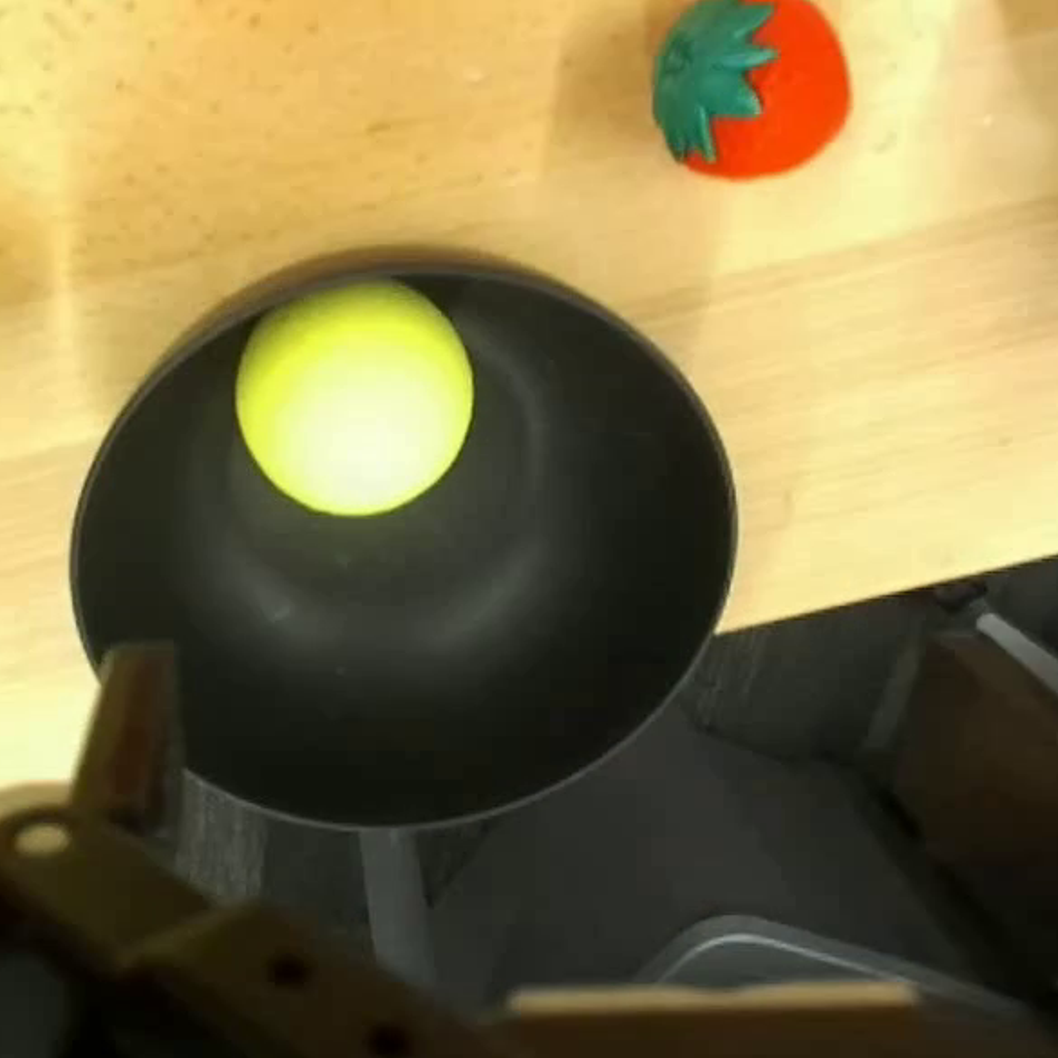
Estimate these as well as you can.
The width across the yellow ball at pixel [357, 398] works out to 6 cm.
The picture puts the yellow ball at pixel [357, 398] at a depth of 31 cm.
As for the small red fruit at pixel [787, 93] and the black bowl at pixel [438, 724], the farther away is the black bowl.
